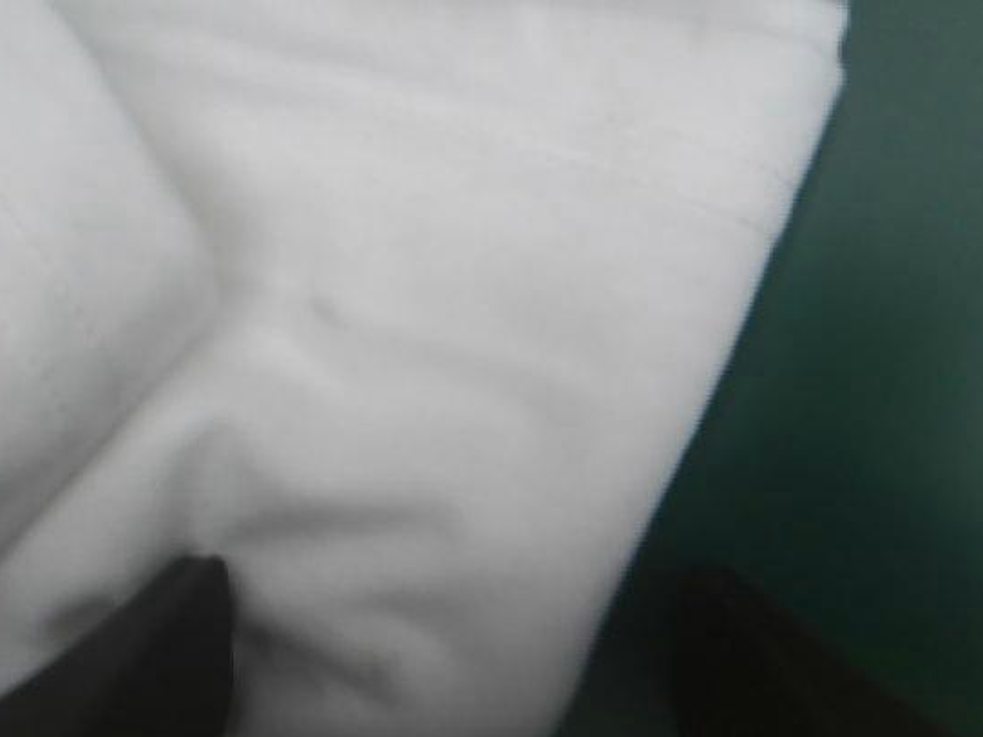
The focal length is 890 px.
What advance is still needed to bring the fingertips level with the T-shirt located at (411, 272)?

0.7 inches

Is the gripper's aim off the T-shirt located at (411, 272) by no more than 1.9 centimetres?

nope

